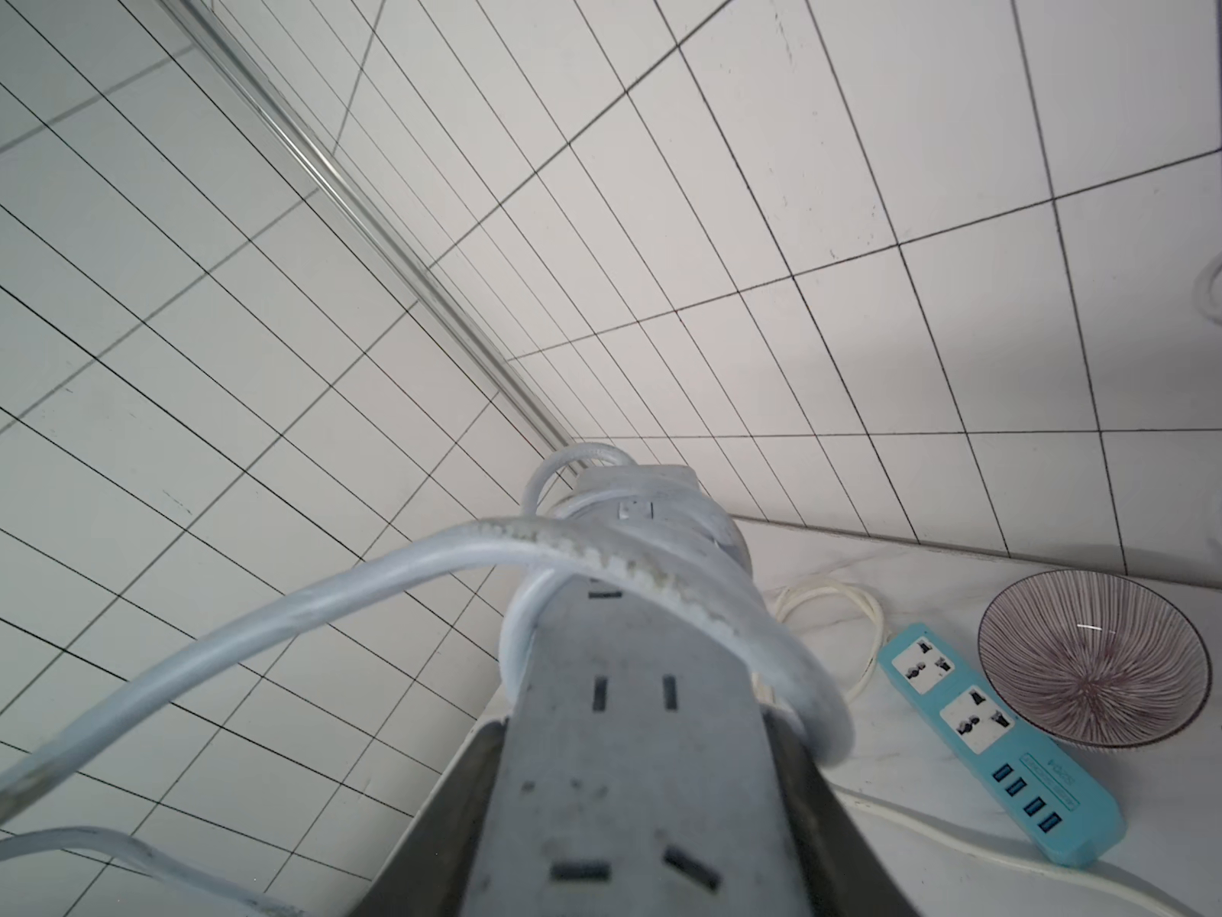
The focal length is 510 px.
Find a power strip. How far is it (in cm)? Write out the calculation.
Position in the image: (1052, 797)
Endpoints: (971, 770), (1025, 721)
Apparent size = sqrt((1025 - 971)^2 + (770 - 721)^2) = 73 px
Real size ≈ 4.8 cm
Depth = focal length * real size / apparent size = 510 * 4.8 / 73 = 33.5 cm
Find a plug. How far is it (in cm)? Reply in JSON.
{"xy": [971, 714], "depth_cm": 36.7}
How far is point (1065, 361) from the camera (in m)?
0.309
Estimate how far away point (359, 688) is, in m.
0.687
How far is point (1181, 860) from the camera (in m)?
0.290
